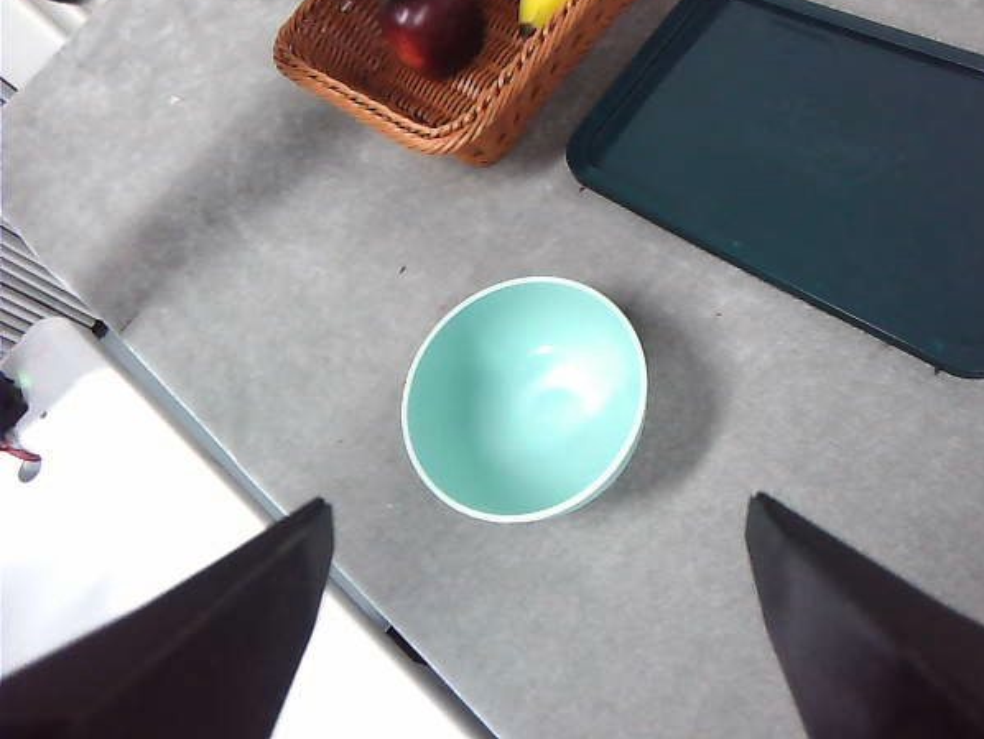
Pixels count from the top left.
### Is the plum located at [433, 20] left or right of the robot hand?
left

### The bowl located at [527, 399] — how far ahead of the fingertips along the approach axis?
about 10.1 in

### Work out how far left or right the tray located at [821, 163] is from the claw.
5.9 in right

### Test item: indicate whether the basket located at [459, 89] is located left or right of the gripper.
left

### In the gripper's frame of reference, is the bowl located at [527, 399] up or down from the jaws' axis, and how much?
4.0 in down

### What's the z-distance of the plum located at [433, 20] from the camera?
about 18.2 in

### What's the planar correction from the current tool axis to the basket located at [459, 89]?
2.1 in left, 1.9 in up

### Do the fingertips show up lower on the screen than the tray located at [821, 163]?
yes

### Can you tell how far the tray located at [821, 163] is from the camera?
about 15.6 in

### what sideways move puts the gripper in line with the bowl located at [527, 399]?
0.3 in left

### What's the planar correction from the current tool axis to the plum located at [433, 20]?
2.6 in left, 3.6 in up

